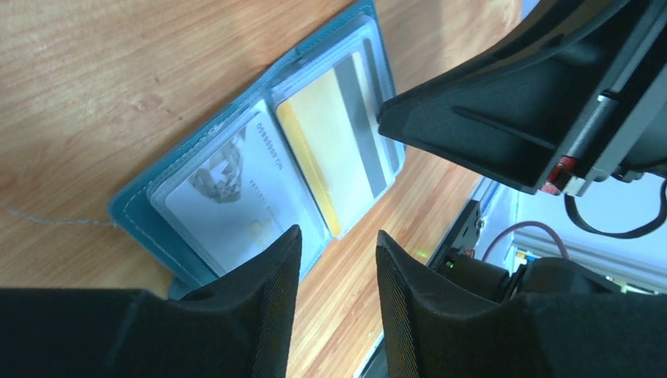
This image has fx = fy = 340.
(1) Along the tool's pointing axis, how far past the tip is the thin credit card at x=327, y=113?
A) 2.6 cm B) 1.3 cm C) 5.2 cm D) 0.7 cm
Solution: C) 5.2 cm
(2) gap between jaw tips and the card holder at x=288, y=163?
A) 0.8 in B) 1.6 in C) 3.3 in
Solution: B) 1.6 in
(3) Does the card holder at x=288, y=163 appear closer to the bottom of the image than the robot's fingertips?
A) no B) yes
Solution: A) no
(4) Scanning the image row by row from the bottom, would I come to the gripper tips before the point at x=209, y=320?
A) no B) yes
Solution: A) no
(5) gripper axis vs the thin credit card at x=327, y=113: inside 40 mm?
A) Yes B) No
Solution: A) Yes
